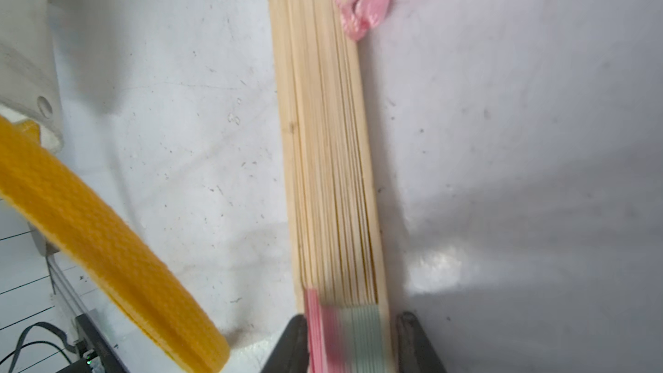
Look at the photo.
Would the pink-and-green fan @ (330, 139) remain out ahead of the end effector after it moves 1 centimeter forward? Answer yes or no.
yes
